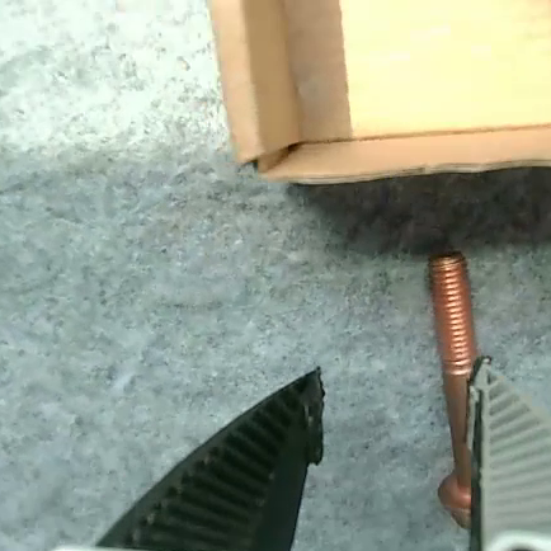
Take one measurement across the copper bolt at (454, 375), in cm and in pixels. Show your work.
Actual size: about 8.1 cm
Opposite edges: (450, 254), (461, 524)
Size in the image = sqrt((461 - 450)^2 + (524 - 254)^2) = 270 px
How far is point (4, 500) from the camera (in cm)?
17.2
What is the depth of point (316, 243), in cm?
15.5
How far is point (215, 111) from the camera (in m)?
0.146
